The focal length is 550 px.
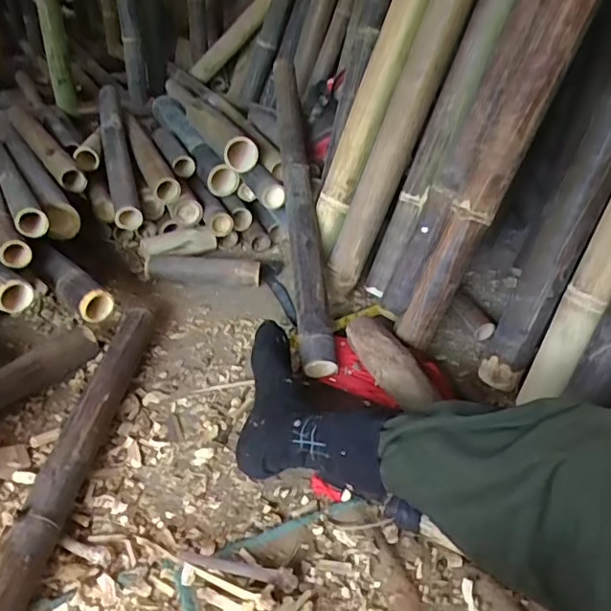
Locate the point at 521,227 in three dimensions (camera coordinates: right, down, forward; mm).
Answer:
(525, -190, 1332)

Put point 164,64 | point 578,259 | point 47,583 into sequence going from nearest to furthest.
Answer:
1. point 47,583
2. point 578,259
3. point 164,64

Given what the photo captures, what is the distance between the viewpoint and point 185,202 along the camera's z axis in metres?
1.14

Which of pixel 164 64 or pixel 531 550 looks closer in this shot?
pixel 531 550

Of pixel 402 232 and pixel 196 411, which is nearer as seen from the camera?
pixel 196 411

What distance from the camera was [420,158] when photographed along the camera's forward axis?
3.170ft

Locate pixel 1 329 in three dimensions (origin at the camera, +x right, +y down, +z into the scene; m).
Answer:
(-0.528, 0.042, 0.951)

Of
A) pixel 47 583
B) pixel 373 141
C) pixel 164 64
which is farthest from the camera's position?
pixel 164 64

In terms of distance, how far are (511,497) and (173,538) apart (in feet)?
1.28

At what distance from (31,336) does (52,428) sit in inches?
9.20

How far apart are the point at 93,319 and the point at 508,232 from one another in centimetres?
95.9

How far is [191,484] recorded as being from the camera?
28.38 inches

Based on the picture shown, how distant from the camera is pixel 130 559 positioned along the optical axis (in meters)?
0.63

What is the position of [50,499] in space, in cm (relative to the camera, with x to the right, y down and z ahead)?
(-29.1, 22.1, 62.4)

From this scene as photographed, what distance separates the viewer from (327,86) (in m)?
1.18

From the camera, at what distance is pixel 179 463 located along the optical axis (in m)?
0.75

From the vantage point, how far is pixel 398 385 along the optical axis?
2.550 ft

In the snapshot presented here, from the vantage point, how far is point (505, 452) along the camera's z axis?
54.1cm

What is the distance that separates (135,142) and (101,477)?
85.8cm

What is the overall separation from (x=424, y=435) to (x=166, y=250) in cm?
72.9

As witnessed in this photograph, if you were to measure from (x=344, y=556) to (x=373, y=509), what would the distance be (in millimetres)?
72

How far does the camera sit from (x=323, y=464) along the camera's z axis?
0.67 m

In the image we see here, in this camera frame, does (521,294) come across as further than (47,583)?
Yes
